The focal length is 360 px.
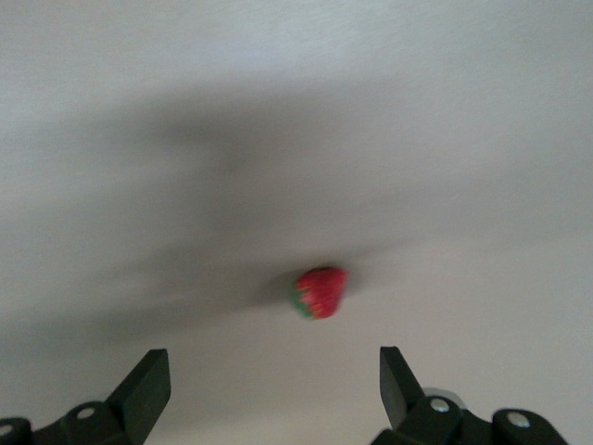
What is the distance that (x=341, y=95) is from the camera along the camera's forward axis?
7.68 inches

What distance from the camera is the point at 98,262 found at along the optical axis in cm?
22.9

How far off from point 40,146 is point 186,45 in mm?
101

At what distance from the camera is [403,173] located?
21.5 cm

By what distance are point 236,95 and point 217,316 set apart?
5.80 inches

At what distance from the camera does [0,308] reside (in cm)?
23.8

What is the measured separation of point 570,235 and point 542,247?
1.9cm

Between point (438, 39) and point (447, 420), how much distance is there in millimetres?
177

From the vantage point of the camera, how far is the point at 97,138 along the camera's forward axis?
19.8 cm

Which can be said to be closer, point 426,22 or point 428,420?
point 428,420

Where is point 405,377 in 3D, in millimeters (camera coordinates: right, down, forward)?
(36, 53, 122)

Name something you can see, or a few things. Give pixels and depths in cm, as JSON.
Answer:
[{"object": "strawberry", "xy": [319, 293], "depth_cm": 22.8}]

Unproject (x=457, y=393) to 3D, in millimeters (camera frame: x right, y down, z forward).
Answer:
(131, 140, 293)

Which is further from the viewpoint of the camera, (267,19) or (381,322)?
(381,322)

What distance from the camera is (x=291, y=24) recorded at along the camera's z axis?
0.591 ft

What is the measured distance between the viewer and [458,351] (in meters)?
0.28

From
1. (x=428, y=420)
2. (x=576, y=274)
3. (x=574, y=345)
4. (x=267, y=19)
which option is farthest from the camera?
(x=574, y=345)

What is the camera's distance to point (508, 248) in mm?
240
